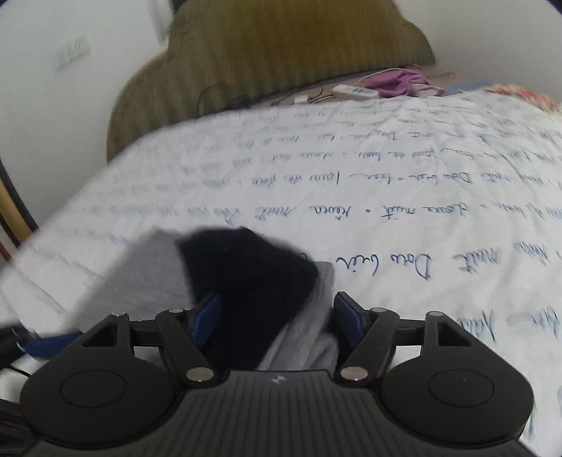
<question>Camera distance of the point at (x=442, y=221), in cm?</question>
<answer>22.3 cm</answer>
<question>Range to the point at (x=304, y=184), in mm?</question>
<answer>335 mm</answer>
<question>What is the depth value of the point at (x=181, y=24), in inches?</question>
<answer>28.5 in</answer>
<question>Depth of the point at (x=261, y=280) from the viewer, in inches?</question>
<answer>6.6 in</answer>
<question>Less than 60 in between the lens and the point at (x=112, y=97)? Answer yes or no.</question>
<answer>yes</answer>
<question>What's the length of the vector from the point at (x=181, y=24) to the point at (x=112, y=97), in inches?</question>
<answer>15.4 in</answer>
